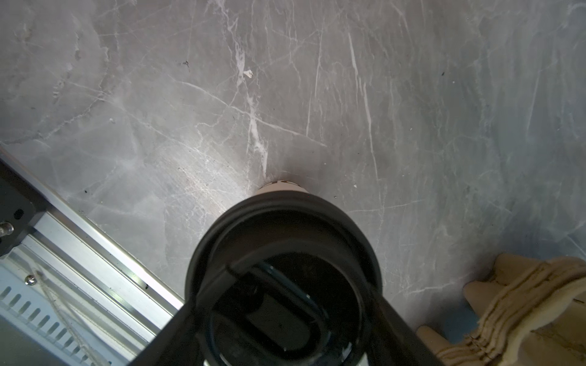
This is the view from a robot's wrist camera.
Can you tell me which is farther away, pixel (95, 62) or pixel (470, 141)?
Pixel (470, 141).
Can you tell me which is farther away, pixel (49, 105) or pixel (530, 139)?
Pixel (530, 139).
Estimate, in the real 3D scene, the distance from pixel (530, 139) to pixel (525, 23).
About 3.7 in.
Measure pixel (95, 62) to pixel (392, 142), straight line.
About 10.1 in.
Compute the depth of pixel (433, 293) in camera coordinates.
About 8.6 in.
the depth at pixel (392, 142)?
About 7.4 in.
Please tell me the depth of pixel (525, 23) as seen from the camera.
About 6.8 in.
